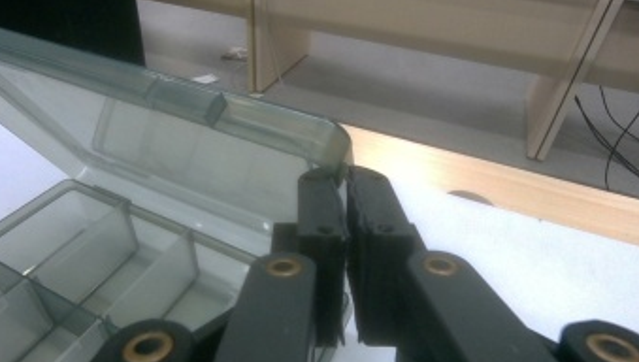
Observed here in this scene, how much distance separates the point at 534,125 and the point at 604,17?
0.484 m

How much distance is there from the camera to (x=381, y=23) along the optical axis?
61.40 inches

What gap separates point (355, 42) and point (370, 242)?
2.588 metres

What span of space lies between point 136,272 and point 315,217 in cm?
21.1

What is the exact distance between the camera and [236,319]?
0.190ft

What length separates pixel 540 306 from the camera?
0.256 m

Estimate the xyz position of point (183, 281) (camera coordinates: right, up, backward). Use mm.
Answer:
(-80, -59, -238)

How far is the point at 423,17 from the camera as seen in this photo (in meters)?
1.493

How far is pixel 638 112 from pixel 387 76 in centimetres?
114.7

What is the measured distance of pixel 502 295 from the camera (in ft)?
0.857

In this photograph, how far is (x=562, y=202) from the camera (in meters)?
0.370

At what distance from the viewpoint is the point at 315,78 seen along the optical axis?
82.00 inches

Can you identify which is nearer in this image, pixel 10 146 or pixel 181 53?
pixel 10 146

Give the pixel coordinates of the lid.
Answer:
[138, 125]

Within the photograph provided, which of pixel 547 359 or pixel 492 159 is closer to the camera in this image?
pixel 547 359

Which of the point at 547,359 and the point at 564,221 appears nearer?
the point at 547,359

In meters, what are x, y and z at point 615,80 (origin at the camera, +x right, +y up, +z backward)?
(0.960, 0.328, -1.356)

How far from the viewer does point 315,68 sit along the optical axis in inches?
85.32
